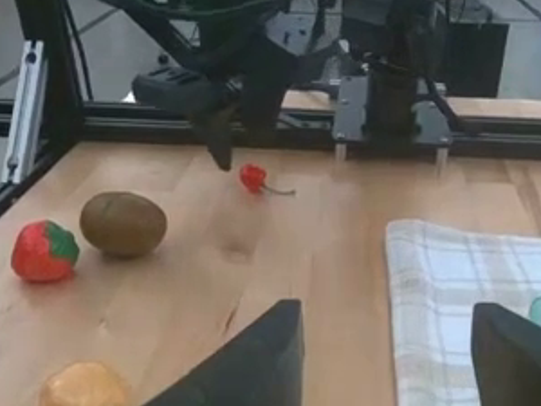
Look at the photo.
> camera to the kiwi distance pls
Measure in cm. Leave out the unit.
43.9
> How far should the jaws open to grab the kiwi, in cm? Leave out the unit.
6.4
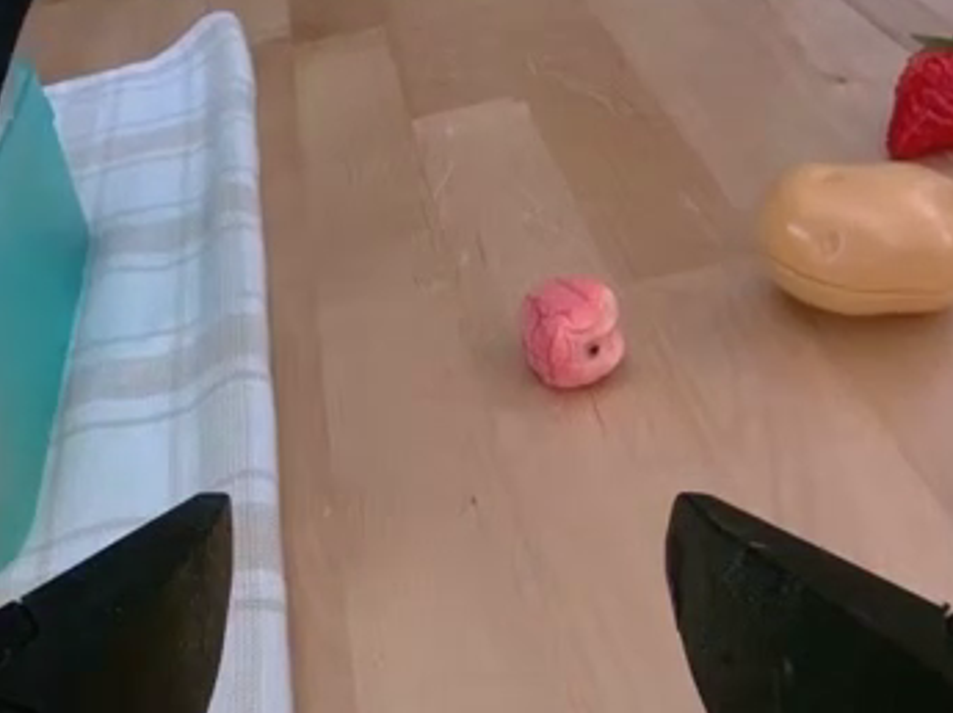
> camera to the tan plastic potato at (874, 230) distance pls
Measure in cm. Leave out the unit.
22.4
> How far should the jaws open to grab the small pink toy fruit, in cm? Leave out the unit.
2.6
